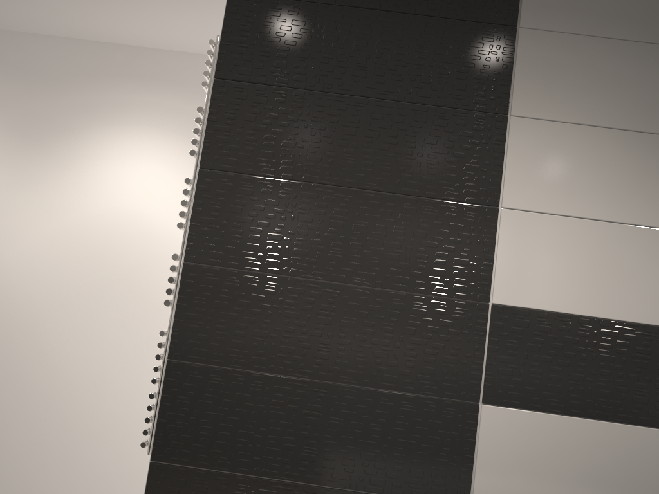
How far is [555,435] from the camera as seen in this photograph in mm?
1581

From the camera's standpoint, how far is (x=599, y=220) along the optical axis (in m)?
1.66

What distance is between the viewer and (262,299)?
1637mm

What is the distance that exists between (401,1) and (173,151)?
62.4 inches

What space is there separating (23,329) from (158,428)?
63.1 inches

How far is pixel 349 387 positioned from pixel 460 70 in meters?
0.99

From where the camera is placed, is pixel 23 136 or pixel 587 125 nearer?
pixel 587 125

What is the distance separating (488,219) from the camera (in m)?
1.66

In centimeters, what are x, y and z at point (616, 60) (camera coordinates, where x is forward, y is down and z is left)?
(171, -50, -86)

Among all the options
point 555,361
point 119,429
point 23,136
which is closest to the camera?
point 555,361

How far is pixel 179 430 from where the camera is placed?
1595 mm

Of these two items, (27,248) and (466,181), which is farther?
(27,248)

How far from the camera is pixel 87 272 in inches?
112

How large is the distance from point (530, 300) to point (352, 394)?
57cm

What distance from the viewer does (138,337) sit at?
281 cm

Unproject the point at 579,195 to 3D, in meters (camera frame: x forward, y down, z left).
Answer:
(1.66, -0.10, -0.73)

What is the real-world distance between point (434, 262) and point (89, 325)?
1934 millimetres

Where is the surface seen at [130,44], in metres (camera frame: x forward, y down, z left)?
(2.98, -0.96, 1.04)

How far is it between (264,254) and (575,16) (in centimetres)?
118

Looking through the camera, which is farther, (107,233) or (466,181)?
(107,233)

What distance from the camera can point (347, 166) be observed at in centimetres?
168

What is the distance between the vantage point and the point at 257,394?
160 cm

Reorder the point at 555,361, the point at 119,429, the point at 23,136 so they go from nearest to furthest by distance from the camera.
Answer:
the point at 555,361, the point at 119,429, the point at 23,136
